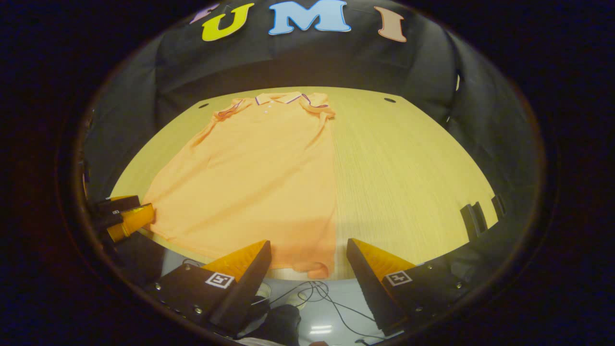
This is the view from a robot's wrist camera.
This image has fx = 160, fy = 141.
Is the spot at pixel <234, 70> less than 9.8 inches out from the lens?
no
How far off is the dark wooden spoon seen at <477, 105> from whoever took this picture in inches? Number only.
no dark wooden spoon in view
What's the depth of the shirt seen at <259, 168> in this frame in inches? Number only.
9.4
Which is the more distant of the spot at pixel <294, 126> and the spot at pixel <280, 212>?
spot at pixel <294, 126>
